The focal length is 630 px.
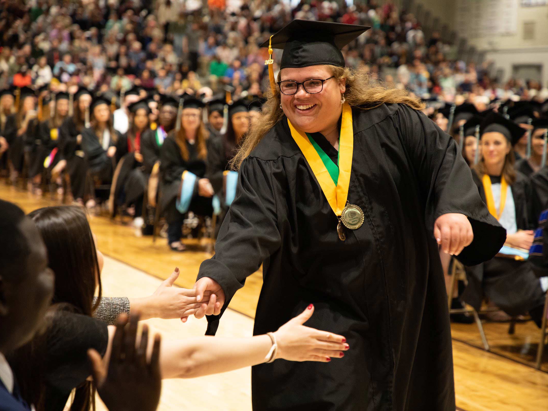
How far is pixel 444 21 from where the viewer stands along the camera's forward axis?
2876 cm

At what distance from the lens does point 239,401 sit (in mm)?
3780

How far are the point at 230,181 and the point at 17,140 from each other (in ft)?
24.0

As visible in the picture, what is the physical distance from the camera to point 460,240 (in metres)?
2.11

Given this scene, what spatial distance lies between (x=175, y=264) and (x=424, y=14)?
24.1 meters

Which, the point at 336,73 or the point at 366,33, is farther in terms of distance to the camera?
the point at 366,33

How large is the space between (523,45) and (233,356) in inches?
1060

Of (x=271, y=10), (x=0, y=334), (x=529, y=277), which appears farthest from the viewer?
(x=271, y=10)

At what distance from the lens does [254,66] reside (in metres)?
17.1

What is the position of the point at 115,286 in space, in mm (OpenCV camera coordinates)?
(-1552, 792, 6192)

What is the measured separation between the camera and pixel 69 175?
1091cm

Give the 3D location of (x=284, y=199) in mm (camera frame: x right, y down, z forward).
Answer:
(38, -23, 2369)

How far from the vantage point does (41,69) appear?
52.7 ft

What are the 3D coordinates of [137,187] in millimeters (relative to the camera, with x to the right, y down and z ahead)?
(-2043, -267, 9448)

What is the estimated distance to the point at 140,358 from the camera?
1.19 meters

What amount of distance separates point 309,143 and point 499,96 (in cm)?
1576

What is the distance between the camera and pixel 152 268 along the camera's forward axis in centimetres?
717

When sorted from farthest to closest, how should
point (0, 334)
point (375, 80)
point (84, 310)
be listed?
point (375, 80)
point (84, 310)
point (0, 334)

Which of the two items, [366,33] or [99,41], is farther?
[366,33]

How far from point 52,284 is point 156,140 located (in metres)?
7.97

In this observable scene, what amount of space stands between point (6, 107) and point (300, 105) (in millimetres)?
12806

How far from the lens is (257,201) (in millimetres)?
2284

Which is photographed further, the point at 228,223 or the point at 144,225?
the point at 144,225
